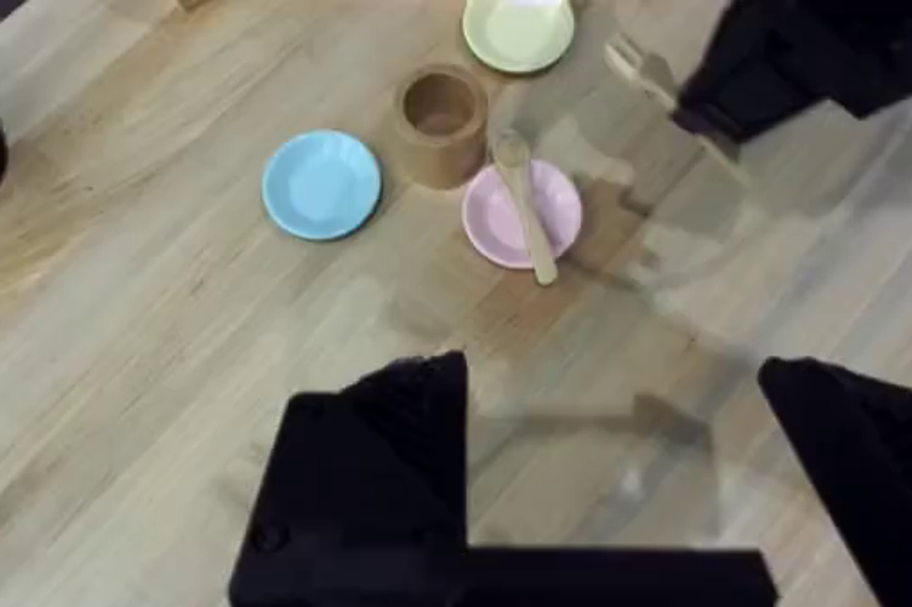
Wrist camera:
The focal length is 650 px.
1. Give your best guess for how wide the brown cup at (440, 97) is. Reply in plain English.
The brown cup at (440, 97) is approximately 5.5 centimeters in width.
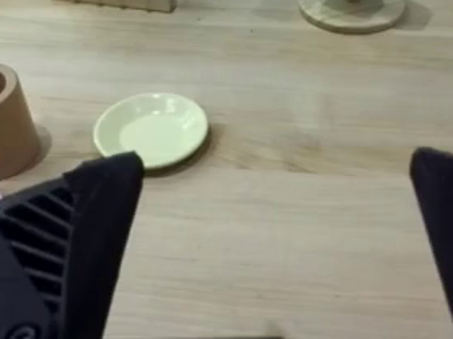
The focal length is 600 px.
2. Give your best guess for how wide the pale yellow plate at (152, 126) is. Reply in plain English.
The pale yellow plate at (152, 126) is approximately 7.9 centimeters in width.
